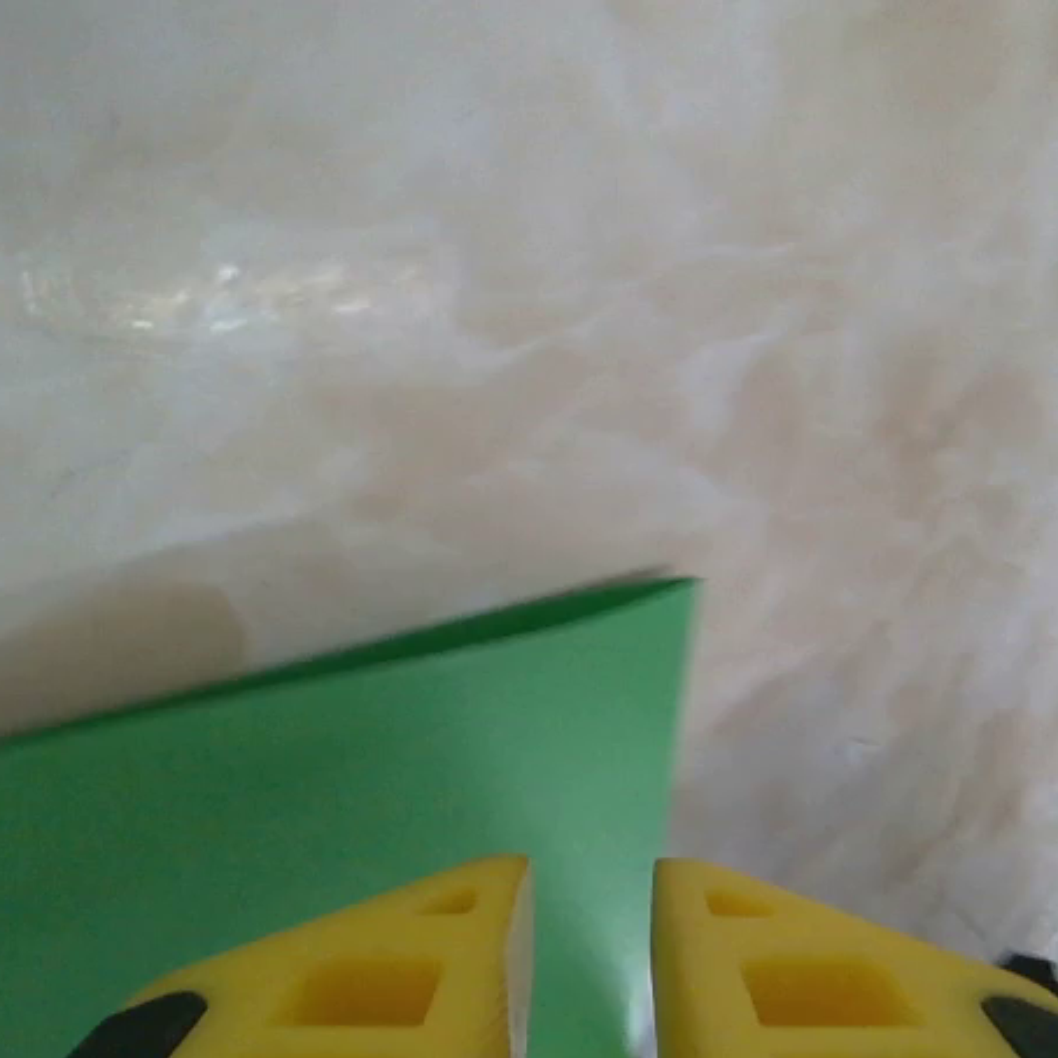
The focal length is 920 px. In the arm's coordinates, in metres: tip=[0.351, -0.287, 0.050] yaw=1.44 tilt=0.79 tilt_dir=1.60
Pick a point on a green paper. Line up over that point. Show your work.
Green paper: at (276, 805)
Spot straight below the gripper: (417, 780)
Gap right in the image ≈ -0.018 m
Gap up in the image ≈ 0.004 m
Image right, in the arm's axes = (cos(yaw), sin(yaw)) = (cos(1.44), sin(1.44)) = (0.130, 0.991)
Image up, in the arm's axes = (-sin(yaw), cos(yaw)) = (-0.991, 0.130)
Move = gap right * image right + gap up * image up = -0.018 * (0.130, 0.991) + 0.004 * (-0.991, 0.130) = (-0.006, -0.017) m
Goal = tip + move = (0.351, -0.287) + (-0.006, -0.017) = (0.345, -0.304) m
Distance to move = sqrt((-0.006)^2 + (-0.017)^2) = 0.018 m
Already lined up (within 0.02 m)? 0.018 < 0.02, so yes
